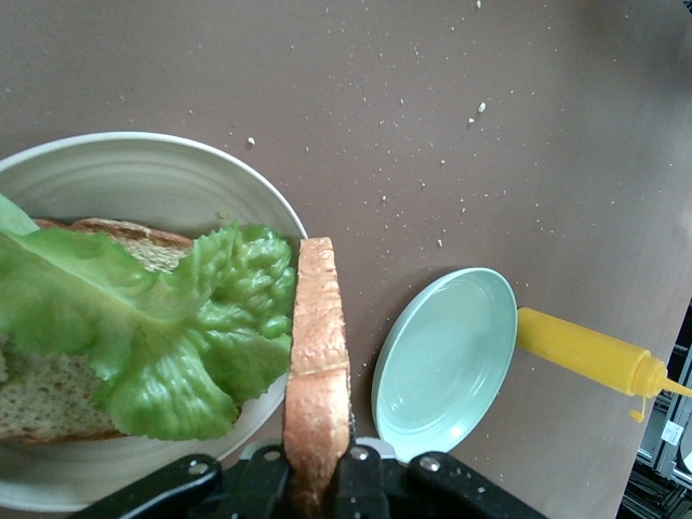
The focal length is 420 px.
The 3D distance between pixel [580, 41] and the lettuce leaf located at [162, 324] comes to 49 cm.
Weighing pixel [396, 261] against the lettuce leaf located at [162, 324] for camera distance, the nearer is the lettuce leaf located at [162, 324].
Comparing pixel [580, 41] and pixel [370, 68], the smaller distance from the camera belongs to pixel [370, 68].
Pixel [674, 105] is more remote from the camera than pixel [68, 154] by 47 cm.
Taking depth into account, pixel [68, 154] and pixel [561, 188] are 50 cm apart.
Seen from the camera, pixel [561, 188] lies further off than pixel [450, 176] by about 13 cm.
